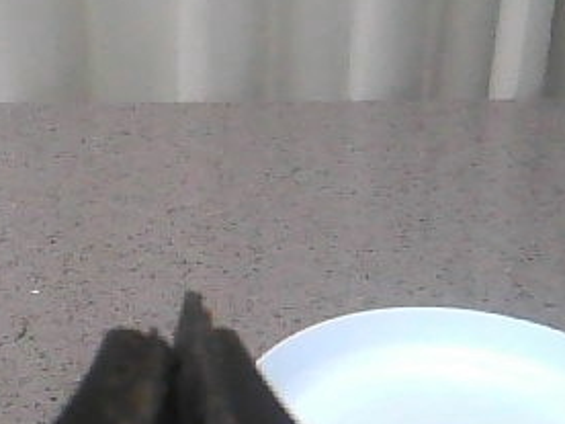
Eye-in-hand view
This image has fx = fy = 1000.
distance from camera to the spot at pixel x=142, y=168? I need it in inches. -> 25.7 inches.
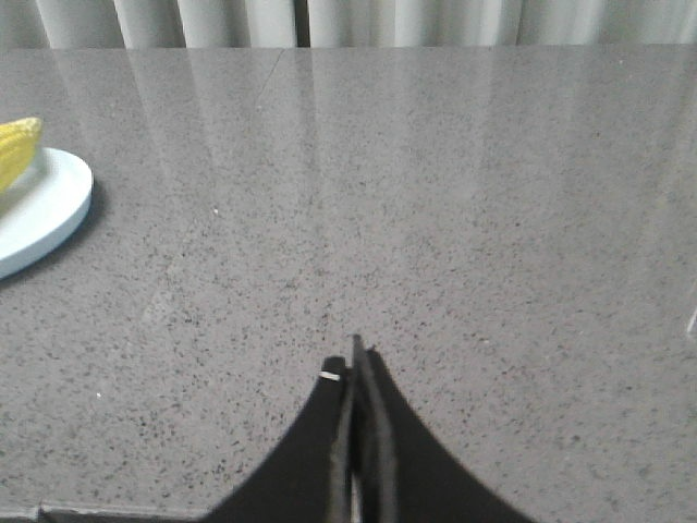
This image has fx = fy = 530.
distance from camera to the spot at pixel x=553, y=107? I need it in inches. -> 21.1 inches.
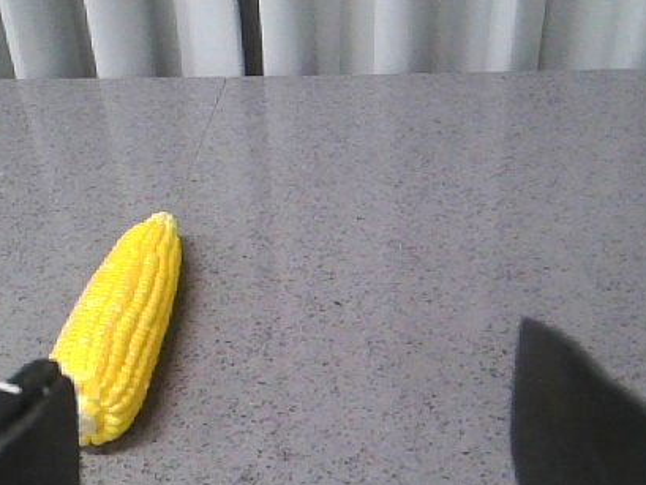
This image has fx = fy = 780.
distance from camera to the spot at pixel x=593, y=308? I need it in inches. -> 18.2 inches.
